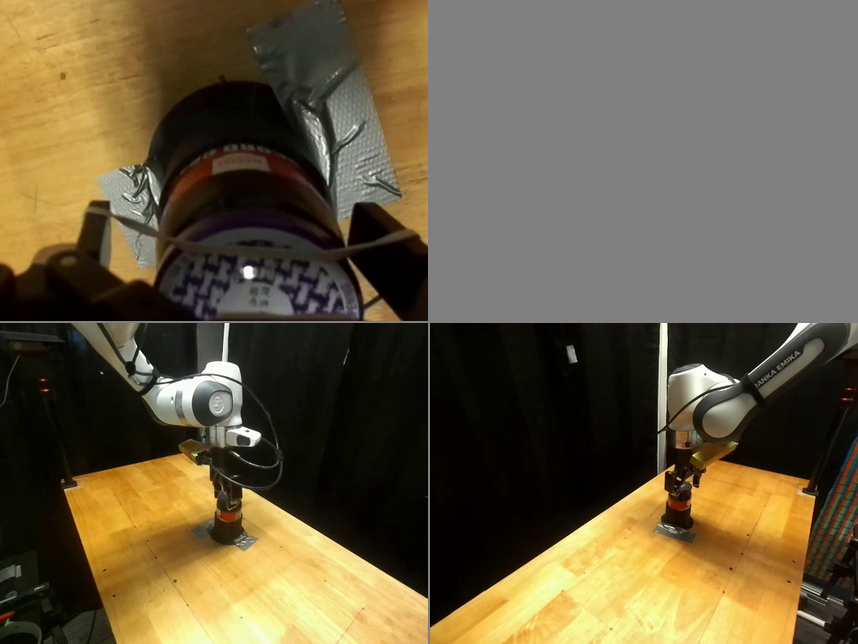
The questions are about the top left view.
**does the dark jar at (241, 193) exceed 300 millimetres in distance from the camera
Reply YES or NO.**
NO.

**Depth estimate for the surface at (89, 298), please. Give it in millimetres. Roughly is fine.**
95 millimetres.

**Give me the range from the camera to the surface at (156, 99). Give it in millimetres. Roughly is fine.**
258 millimetres.

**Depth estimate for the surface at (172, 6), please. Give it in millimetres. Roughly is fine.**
240 millimetres.

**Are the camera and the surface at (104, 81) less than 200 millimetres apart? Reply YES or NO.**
NO.

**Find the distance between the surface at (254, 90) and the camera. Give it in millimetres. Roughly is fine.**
252 millimetres.

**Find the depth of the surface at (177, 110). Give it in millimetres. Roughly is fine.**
255 millimetres.

